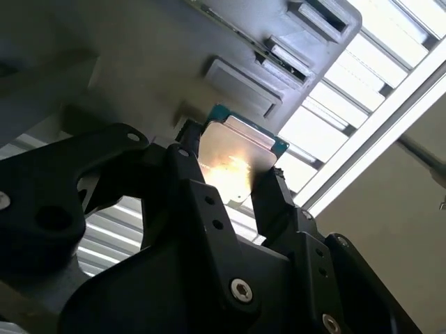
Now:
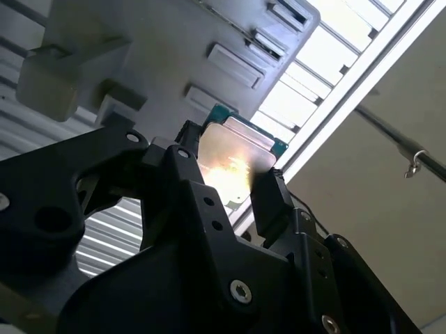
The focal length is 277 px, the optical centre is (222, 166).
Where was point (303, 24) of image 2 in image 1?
[341, 31]
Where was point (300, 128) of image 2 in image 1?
[324, 163]
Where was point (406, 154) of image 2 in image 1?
[440, 180]
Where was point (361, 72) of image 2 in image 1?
[408, 95]
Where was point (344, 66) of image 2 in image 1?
[386, 86]
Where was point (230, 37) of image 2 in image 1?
[235, 49]
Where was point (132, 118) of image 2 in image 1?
hidden
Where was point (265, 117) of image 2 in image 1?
hidden
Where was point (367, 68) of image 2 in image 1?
[418, 89]
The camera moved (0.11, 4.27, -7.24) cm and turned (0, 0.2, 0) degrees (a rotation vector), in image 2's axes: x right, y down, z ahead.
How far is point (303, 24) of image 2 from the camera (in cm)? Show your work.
In image 1: (341, 31)
Lens distortion: small
Corrected for the turn = (341, 31) rotated by (0, -0.2, 0) degrees = (340, 31)
Parallax in x = 340 - 303 = 37 px
Pixels from centre = 340 - 222 = 118 px
Depth = (focal length · move right - pixels from centre · move ahead) / parallax = (277 · 0.11 - 118 · (-7.24)) / 37 = (30.47 - (-854.32)) / 37 = 884.79 / 37 = 23.9 cm
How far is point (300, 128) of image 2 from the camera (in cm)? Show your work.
In image 1: (324, 163)
Lens distortion: small
Corrected for the turn = (324, 163) rotated by (0, -0.2, 0) degrees = (323, 163)
Parallax in y = 163 - 128 = 35 px
Pixels from centre = 163 - 166 = -3 px
Depth = (focal length · move down - pixels from centre · move ahead) / parallax = (277 · 4.27 - (-3) · (-7.24)) / 35 = (1182.79 - 21.72) / 35 = 1161.07 / 35 = 33.2 cm
